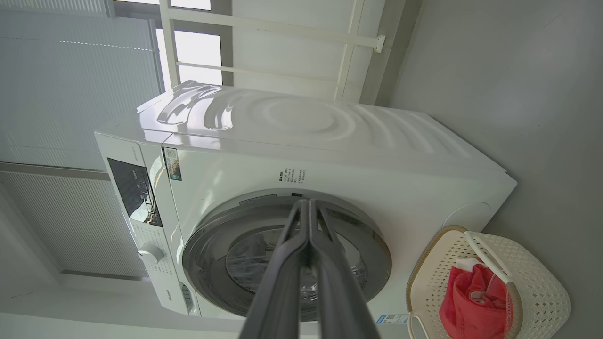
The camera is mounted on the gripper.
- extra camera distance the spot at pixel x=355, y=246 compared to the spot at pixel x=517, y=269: 14 centimetres
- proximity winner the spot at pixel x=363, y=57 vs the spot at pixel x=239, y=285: the spot at pixel x=239, y=285
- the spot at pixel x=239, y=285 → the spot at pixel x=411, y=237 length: 46 centimetres
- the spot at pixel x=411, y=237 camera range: 53 centimetres
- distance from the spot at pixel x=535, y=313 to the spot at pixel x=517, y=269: 7 centimetres
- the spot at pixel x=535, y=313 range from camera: 32 centimetres
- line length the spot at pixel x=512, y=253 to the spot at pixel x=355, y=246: 28 centimetres
